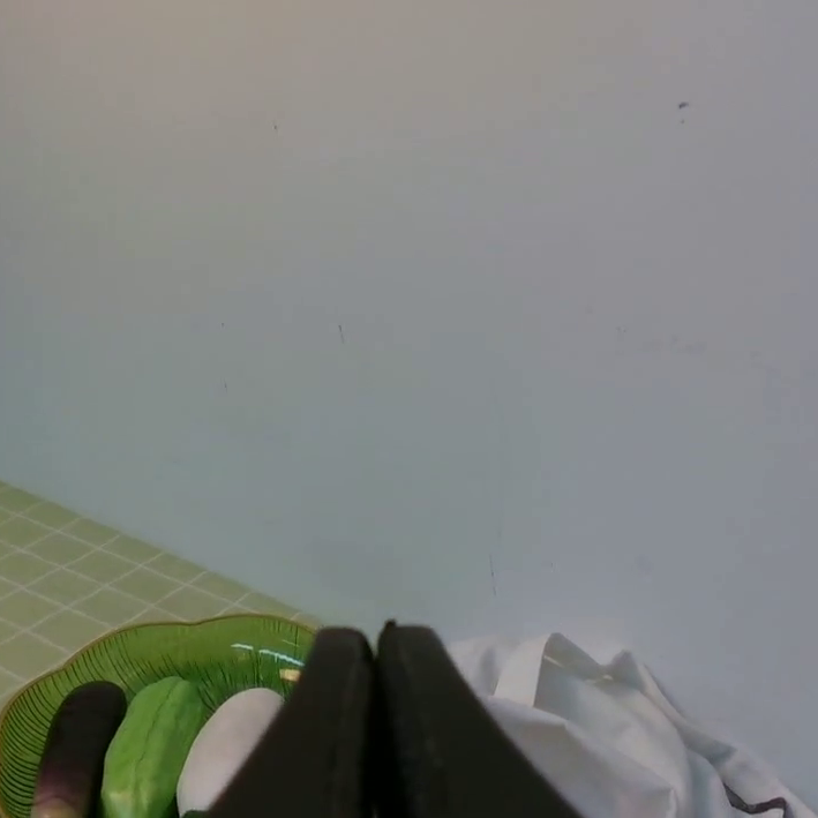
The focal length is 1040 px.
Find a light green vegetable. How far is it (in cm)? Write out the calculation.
Position in the image: (158, 730)
Edges: (110, 744), (182, 766)
Apparent size = √((182 − 110)² + (766 − 744)²) = 75 px
True size ≈ 3.5 cm
Distance = focal length × true size / apparent size = 1040 × 3.5 / 75 = 48.5 cm
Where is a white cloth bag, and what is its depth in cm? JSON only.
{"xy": [635, 765], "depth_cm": 52.2}
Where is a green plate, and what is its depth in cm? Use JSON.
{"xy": [230, 653], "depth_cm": 61.1}
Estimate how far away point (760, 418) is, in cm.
52.6
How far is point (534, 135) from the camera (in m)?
0.533
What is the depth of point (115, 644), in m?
0.579
